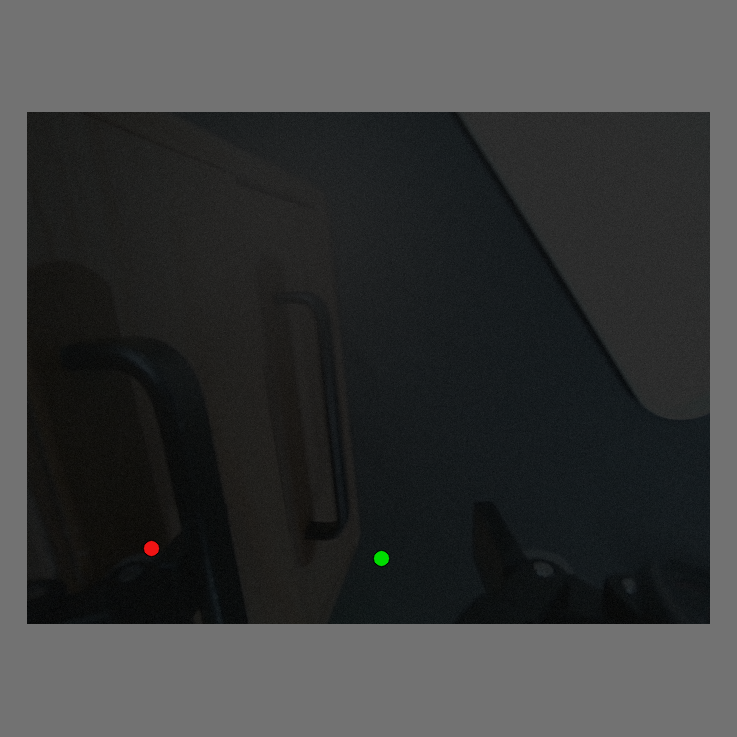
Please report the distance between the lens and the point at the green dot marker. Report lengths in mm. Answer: 441
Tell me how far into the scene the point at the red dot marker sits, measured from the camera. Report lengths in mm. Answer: 145
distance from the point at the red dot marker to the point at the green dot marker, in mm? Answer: 339
